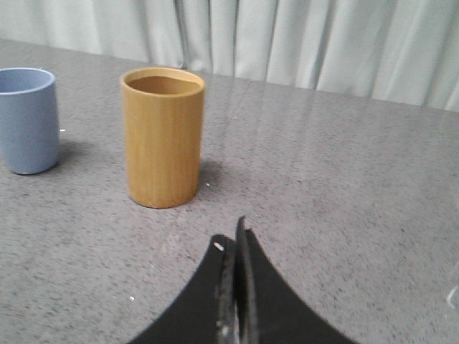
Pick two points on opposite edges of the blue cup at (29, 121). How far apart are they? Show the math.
Real size ≈ 12.1 cm
Edge pixels: (29, 68), (29, 173)
Apparent size = 173 − 68 = 105 px
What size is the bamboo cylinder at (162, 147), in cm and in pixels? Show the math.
Real size ≈ 14.9 cm
Edge pixels: (162, 67), (162, 207)
Apparent size = 207 − 67 = 140 px
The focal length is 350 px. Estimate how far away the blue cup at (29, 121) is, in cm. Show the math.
Depth = focal length × real size ÷ apparent size = 350 × 12.1 ÷ 105 = 40.3 cm
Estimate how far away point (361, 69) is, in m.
0.712
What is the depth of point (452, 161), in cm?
53.1
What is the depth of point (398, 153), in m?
0.539
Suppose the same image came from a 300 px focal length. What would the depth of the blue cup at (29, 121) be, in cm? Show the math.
Depth = focal length × real size ÷ apparent size = 300 × 12.1 ÷ 105 = 34.6 cm
